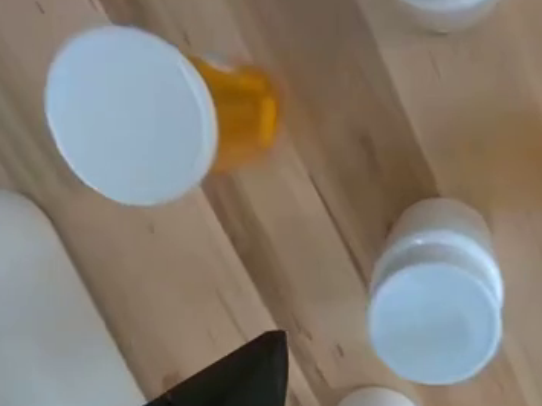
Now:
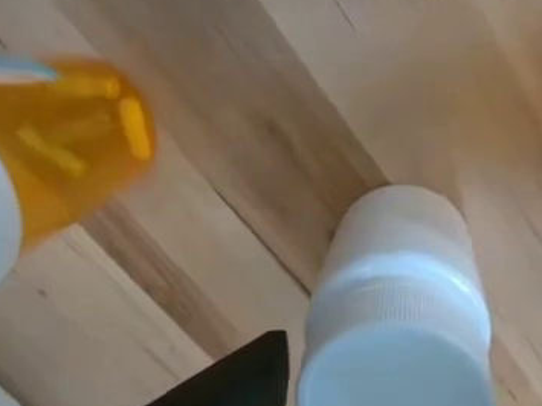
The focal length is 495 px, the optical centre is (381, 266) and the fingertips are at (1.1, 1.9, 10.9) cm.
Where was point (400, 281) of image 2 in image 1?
[448, 248]
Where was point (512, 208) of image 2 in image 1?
[528, 233]
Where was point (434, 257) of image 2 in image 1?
[471, 239]
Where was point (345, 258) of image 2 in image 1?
[402, 235]
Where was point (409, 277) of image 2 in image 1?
[453, 246]
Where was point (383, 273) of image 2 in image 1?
[433, 241]
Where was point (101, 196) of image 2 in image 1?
[229, 161]
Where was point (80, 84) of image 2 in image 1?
[245, 80]
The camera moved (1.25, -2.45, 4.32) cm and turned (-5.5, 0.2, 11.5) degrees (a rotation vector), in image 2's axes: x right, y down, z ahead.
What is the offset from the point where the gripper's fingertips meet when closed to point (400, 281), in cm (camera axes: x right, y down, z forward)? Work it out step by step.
In image 1: (448, 248)
Lens distortion: small
With the camera's turn undone = (448, 248) rotated by (5.5, -0.2, -11.5) degrees = (437, 187)
Disparity in y = 187 − 281 = -94 px
Pixels from centre = 187 − 266 = -79 px
Depth = (focal length × move down − pixels from centre × move ahead) / disparity = (495 × (-2.45) − (-79) × 4.32) / (-94) = (-1212.75 − (-341.28)) / (-94) = -871.47 / (-94) = 9.3 cm
Right of the camera = (x − centre x) × depth / focal length = (400 − 381) × 9.3 / 495 = 0.4 cm
Down from the camera = (y − centre y) × depth / focal length = (281 − 266) × 9.3 / 495 = 0.3 cm
From the fingertips = (right, down, depth) − fingertips = (0.4, 0.3, 9.3) − (1.1, 1.9, 10.9) = (-0.7, -1.6, -1.6) cm
Is that point where the fingertips would close? no
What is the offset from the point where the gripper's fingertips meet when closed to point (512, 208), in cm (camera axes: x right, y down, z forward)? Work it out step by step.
In image 1: (528, 233)
Lens distortion: small
With the camera's turn undone = (528, 233) rotated by (5.5, -0.2, -11.5) degrees = (514, 156)
Disparity in y = 156 − 208 = -52 px
Pixels from centre = 156 − 266 = -110 px
Depth = (focal length × move down − pixels from centre × move ahead) / disparity = (495 × (-2.45) − (-110) × 4.32) / (-52) = (-1212.75 − (-475.2)) / (-52) = -737.55 / (-52) = 14.2 cm
Right of the camera = (x − centre x) × depth / focal length = (512 − 381) × 14.2 / 495 = 3.8 cm
Down from the camera = (y − centre y) × depth / focal length = (208 − 266) × 14.2 / 495 = -1.7 cm
From the fingertips = (right, down, depth) − fingertips = (3.8, -1.7, 14.2) − (1.1, 1.9, 10.9) = (2.7, -3.6, 3.3) cm
Is that point where the fingertips would close? no
